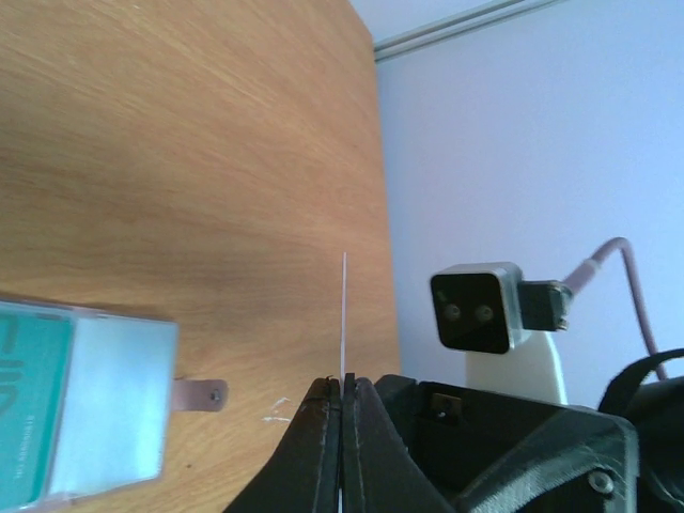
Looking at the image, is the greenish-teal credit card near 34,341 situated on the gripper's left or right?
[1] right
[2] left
[2] left
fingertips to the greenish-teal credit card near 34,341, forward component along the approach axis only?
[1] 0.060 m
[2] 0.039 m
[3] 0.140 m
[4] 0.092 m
[4] 0.092 m
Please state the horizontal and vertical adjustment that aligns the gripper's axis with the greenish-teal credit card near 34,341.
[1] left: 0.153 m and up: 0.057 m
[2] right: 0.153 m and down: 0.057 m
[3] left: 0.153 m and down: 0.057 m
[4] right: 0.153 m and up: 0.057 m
[3] left: 0.153 m and down: 0.057 m
